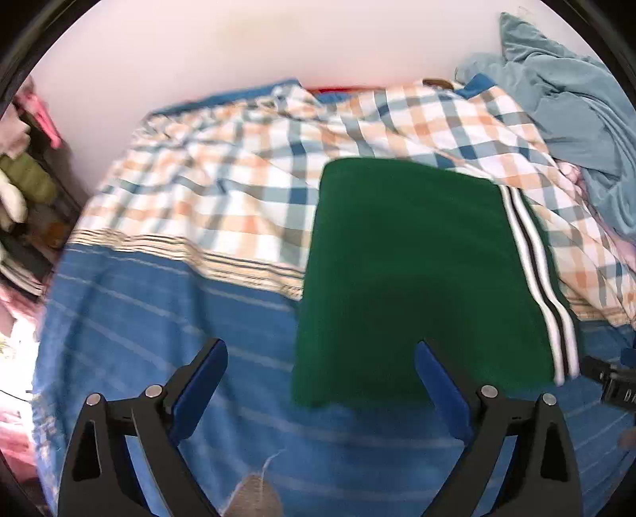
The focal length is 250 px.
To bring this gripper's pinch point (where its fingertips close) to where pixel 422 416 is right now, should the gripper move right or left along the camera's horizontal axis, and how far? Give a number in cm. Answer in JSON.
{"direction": "right", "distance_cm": 9.7}

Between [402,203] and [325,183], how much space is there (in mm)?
96

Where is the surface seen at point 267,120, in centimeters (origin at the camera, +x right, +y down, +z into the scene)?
(-10.9, -31.2, 43.8)

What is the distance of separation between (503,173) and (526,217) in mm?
96

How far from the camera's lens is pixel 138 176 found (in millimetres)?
402

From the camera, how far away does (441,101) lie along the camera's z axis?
36.1cm

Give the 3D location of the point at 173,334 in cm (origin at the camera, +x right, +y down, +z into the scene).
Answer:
(-17.0, 7.5, 24.3)

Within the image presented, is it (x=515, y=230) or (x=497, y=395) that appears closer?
(x=497, y=395)

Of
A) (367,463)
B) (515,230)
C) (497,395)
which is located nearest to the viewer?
(497,395)

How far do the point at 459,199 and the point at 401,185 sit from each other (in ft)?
0.237

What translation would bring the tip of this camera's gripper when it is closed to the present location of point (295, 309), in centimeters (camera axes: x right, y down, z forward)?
(-2.5, 0.6, 12.2)

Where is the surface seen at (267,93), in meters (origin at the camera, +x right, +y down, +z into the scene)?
(-0.137, -0.461, 0.513)

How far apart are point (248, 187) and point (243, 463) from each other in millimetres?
355

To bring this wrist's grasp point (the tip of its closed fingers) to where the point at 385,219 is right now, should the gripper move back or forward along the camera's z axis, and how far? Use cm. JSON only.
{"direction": "forward", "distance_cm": 10.7}

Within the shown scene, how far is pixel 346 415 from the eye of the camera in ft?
0.649

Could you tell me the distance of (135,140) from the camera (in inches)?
19.35

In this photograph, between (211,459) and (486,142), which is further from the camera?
(486,142)

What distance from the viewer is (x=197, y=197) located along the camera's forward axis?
1.124 ft

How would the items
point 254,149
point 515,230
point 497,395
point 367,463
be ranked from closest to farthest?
point 497,395, point 367,463, point 515,230, point 254,149

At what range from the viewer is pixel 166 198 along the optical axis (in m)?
0.355

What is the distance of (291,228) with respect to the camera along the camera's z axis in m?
0.300

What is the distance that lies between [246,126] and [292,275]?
0.370 m

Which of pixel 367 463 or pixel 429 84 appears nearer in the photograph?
pixel 367 463

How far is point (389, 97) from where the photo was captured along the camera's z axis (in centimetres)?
42.6

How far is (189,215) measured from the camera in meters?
0.326

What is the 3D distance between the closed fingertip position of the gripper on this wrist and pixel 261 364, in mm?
127

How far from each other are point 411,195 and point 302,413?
251mm
